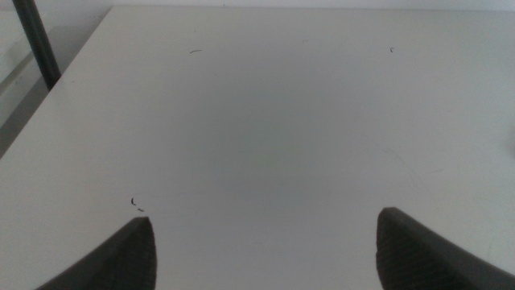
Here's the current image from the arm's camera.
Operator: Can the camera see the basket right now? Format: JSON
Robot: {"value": false}
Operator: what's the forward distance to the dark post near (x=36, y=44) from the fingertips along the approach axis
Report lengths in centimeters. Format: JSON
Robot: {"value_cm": 30.4}
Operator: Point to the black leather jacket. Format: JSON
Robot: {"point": null}
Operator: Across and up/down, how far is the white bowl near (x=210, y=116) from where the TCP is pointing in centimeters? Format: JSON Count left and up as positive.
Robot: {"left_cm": null, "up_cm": null}
